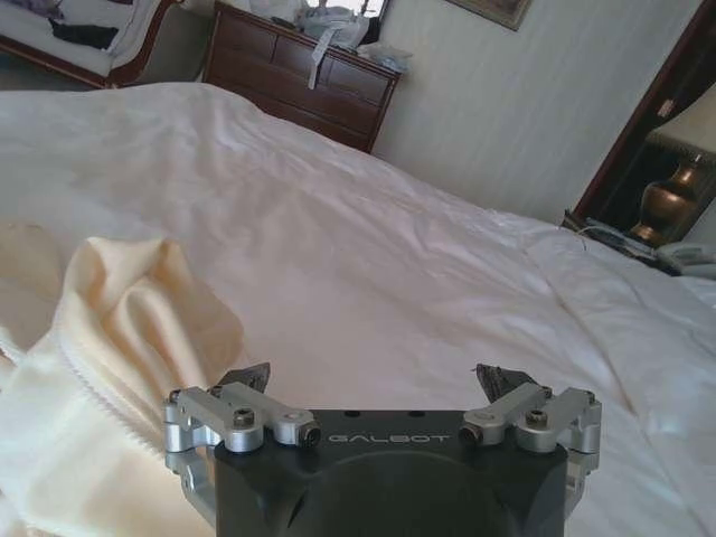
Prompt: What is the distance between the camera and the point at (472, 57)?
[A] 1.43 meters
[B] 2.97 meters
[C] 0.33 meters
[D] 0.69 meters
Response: [B]

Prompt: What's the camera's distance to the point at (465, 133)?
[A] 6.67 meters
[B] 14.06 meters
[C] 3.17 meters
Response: [C]

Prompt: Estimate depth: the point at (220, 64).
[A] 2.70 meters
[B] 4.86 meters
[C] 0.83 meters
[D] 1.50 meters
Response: [A]

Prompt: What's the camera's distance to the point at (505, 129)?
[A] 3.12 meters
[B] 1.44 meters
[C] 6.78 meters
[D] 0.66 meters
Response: [A]

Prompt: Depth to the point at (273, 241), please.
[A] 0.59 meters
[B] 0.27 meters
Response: [A]

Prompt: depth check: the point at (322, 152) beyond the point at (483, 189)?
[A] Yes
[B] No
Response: [B]

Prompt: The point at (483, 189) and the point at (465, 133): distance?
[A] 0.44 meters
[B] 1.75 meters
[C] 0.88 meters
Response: [A]

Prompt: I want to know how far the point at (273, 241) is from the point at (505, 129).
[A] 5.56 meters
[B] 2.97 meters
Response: [B]

